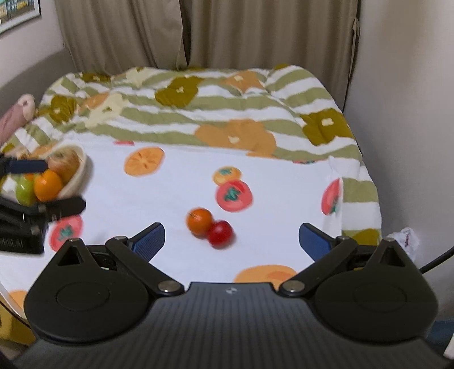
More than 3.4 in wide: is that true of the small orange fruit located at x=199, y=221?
no
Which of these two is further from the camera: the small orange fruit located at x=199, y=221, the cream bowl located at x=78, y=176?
the cream bowl
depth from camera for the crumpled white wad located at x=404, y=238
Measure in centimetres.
48.4 cm
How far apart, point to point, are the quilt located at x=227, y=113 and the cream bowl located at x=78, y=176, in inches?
23.5 in
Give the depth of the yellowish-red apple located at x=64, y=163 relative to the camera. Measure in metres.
0.311 m
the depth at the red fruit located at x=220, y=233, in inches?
10.2 in
